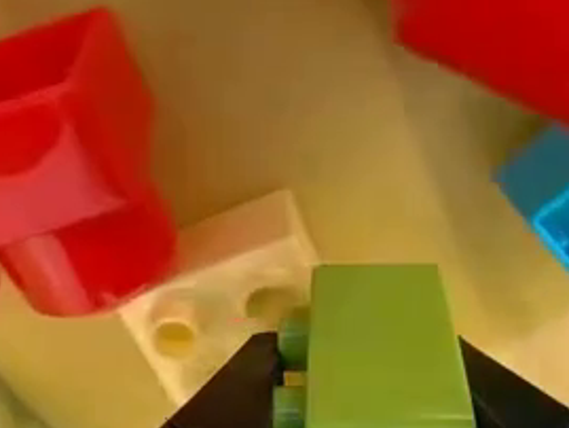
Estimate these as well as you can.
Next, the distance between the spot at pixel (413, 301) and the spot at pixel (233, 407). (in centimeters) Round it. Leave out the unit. 3
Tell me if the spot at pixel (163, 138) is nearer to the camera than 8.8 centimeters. No
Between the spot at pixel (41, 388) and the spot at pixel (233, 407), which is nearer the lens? spot at pixel (233, 407)
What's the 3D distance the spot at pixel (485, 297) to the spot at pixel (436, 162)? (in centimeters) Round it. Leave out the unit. 3
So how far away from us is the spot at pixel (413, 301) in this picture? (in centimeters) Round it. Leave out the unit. 9
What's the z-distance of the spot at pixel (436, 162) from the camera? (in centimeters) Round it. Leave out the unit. 12
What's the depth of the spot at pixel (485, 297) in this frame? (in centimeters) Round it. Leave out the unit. 14
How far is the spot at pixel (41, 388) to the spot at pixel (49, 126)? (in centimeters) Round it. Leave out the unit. 8
